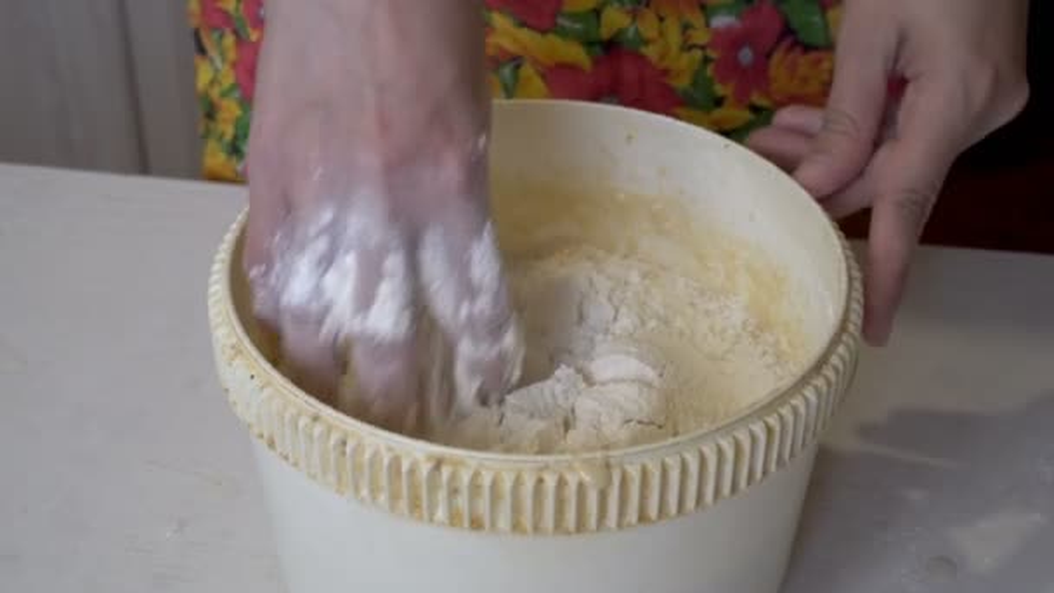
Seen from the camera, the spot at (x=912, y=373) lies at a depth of 88.6 centimetres.
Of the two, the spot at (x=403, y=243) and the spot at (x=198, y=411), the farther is the spot at (x=198, y=411).
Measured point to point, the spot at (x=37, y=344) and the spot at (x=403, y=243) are 28.8 centimetres apart.
